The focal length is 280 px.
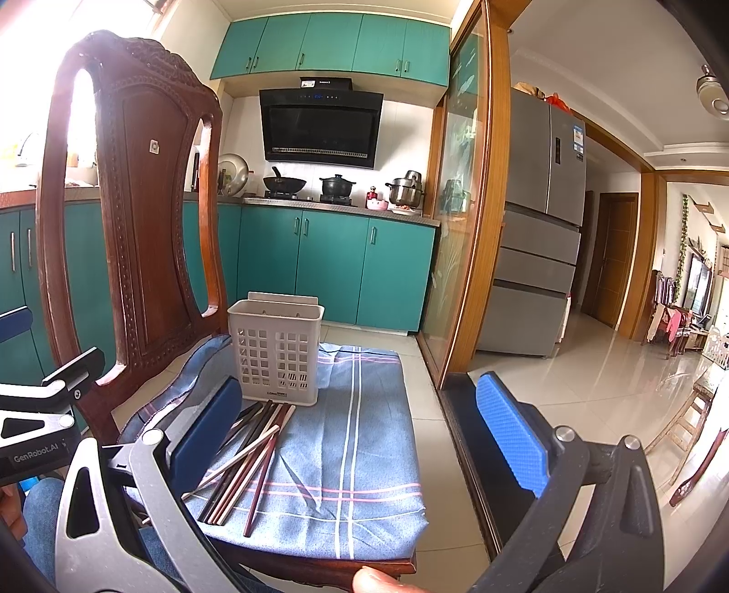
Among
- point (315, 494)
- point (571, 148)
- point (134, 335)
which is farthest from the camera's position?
point (571, 148)

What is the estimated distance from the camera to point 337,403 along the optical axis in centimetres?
47.0

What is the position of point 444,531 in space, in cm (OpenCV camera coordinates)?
(25.2, 70.8, 60.0)

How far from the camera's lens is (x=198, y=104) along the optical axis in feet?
1.351

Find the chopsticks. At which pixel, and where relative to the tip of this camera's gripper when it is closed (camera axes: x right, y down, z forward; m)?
(248, 456), offset (-0.153, 0.179, 0.186)

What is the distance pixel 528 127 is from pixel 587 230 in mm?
3322

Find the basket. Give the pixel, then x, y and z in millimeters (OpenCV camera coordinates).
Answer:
(275, 346), at (-133, 77, 424)

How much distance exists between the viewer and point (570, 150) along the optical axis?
4.703ft

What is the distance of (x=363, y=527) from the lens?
230 millimetres

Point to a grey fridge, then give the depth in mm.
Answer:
(541, 227), 1604 mm

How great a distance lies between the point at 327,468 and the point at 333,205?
1.633 metres

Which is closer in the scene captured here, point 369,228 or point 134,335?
point 134,335

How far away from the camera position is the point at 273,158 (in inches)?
82.51

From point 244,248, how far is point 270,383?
1.584m

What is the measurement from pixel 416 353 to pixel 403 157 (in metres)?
1.605

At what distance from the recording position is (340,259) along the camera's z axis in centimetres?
183.2

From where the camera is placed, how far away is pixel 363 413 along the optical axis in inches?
17.71

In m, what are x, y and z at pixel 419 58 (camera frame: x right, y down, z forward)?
(0.448, -1.805, 1.523)

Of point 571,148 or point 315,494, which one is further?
point 571,148

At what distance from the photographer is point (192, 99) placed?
38.8cm
